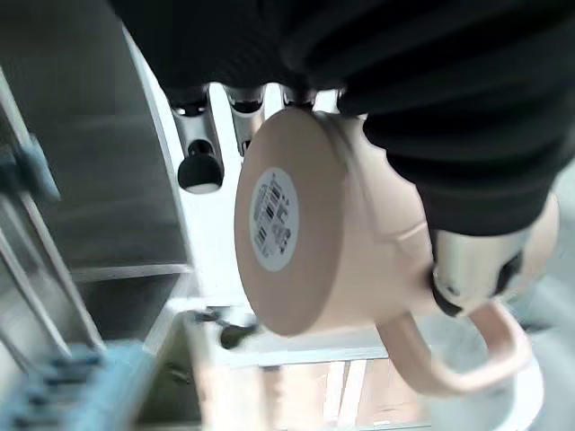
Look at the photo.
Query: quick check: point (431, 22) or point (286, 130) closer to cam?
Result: point (431, 22)
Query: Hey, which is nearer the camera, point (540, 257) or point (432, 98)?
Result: point (432, 98)
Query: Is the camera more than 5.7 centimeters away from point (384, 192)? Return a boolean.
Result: true
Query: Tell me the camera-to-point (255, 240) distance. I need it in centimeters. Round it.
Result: approx. 12 centimeters
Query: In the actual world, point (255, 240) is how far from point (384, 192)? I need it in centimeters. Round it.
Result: approx. 6 centimeters
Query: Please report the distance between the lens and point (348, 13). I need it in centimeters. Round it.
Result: approx. 5 centimeters
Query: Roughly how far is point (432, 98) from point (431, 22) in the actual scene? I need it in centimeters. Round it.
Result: approx. 1 centimeter
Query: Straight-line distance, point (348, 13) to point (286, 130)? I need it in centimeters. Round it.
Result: approx. 5 centimeters
